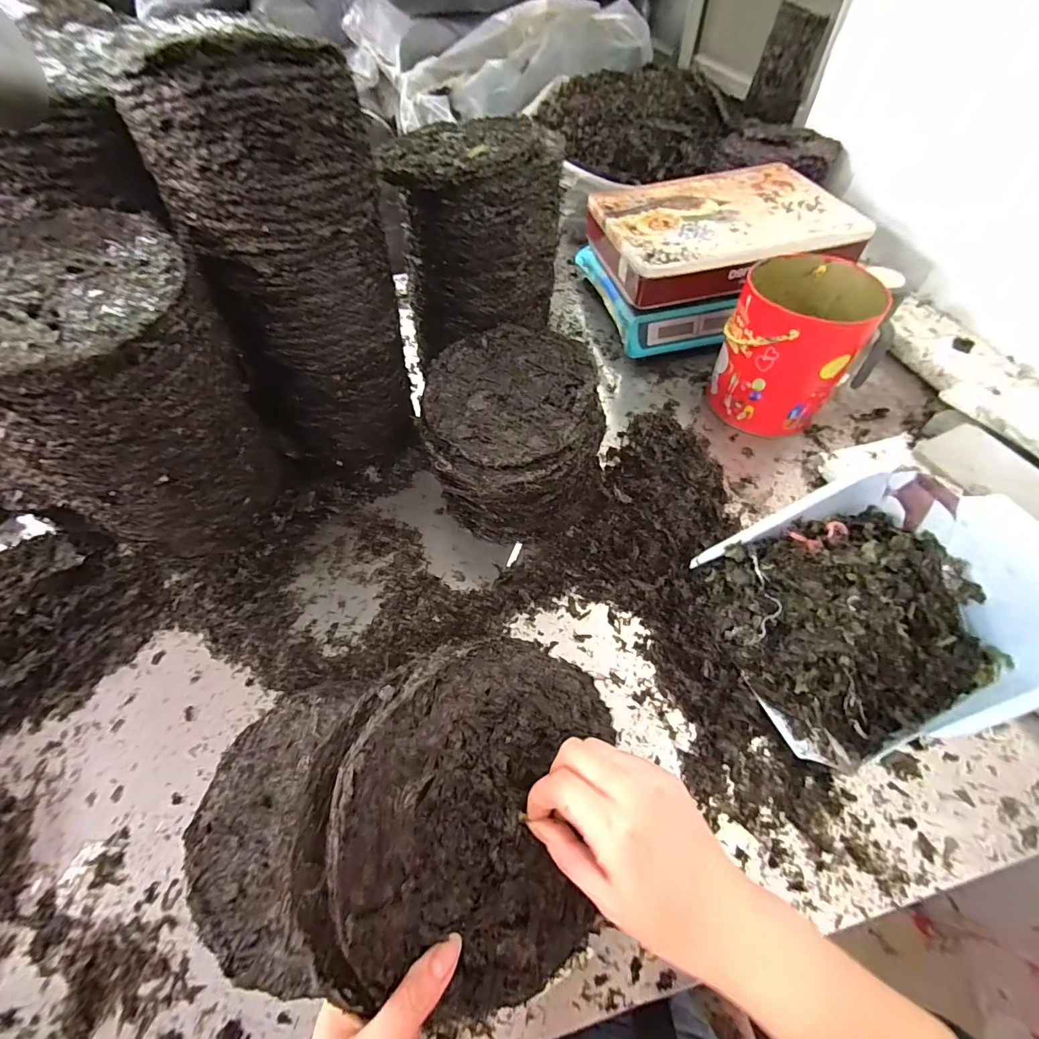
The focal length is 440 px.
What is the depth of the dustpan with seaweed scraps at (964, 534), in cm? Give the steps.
Endpoints: (689, 566), (1038, 566)
True size ≈ 34.4 cm
Apparent size = 1038 - 689 = 349 px
Distance = focal length · true size / apparent size = 440 · 34.4 / 349 = 43.4 cm
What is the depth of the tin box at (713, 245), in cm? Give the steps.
Endpoints: (601, 263), (871, 219)
True size ≈ 46.2 cm
Apparent size = √((871 - 601)² + (263 - 219)²) = 274 px
Distance = focal length · true size / apparent size = 440 · 46.2 / 274 = 74.2 cm
